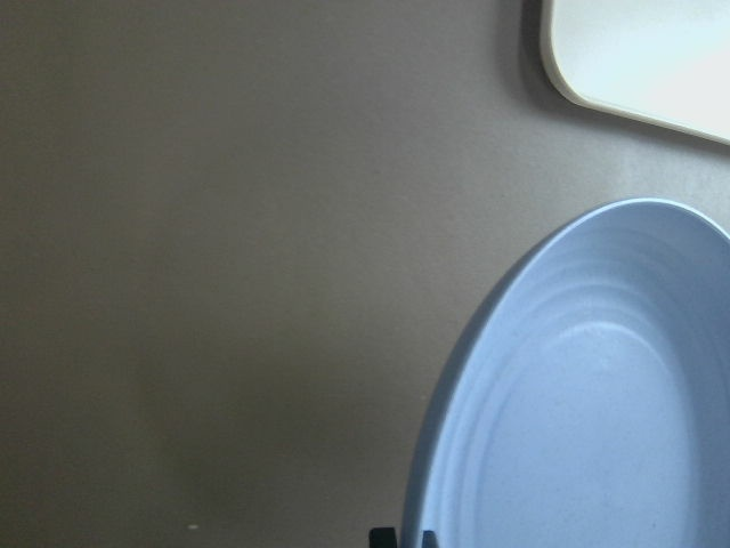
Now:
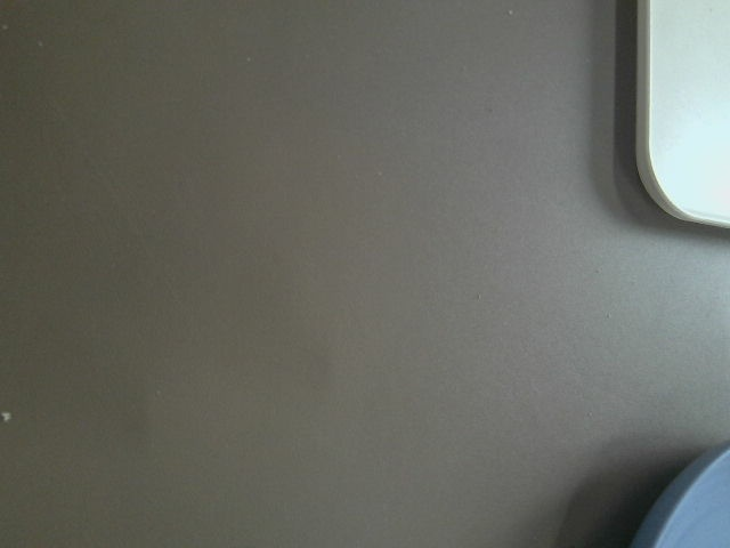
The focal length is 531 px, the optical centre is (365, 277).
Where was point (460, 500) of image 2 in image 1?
hidden
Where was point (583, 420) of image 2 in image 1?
hidden
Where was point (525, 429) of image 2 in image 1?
hidden
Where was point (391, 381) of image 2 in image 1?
[417, 267]
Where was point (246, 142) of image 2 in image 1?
[287, 44]
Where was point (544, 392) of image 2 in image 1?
hidden
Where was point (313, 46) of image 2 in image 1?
out of view
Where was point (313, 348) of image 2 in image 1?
[353, 239]
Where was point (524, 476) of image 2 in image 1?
hidden
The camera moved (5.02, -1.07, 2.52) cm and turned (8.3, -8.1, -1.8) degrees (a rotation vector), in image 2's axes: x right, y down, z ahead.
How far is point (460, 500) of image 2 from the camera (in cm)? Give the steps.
Match in image 1: hidden, so can't triangulate
Depth by eye: about 23.4 cm
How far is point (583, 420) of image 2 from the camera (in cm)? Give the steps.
Match in image 1: hidden, so can't triangulate
Depth by eye: about 26.0 cm
